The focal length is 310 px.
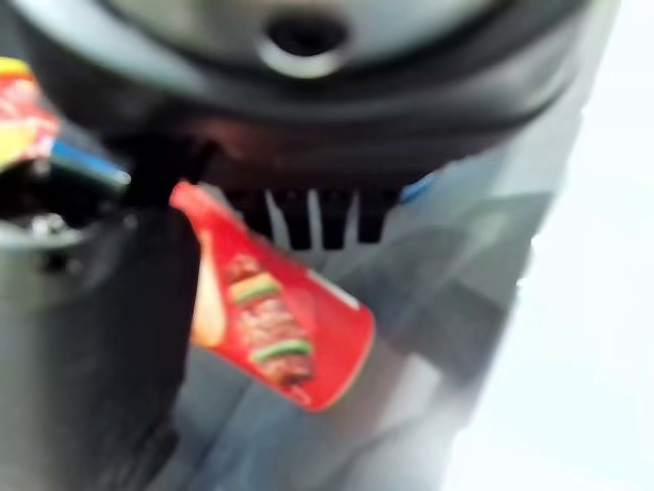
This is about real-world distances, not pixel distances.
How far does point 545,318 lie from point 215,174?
0.10 metres

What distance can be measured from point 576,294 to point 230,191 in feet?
0.34

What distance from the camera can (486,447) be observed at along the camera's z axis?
82 mm

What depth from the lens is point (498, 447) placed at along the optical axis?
0.08 m

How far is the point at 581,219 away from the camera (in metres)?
0.09

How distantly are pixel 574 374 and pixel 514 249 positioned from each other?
0.04m

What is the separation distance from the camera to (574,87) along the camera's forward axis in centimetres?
11.9

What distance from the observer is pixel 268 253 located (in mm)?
144

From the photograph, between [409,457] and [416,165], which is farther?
[409,457]

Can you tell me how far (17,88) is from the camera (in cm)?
13.2

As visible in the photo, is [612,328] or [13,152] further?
[13,152]

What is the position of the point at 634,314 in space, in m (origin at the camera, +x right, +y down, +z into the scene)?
(0.072, 0.014, 0.072)

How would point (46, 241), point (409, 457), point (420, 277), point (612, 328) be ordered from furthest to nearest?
1. point (420, 277)
2. point (409, 457)
3. point (612, 328)
4. point (46, 241)

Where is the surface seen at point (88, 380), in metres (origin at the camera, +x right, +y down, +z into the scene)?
(-0.048, 0.025, 0.062)

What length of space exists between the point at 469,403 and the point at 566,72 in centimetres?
8.6

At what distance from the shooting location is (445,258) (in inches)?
5.24

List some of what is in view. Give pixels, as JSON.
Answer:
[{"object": "red crisp can", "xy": [277, 317]}]

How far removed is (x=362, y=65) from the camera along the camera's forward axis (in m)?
0.05
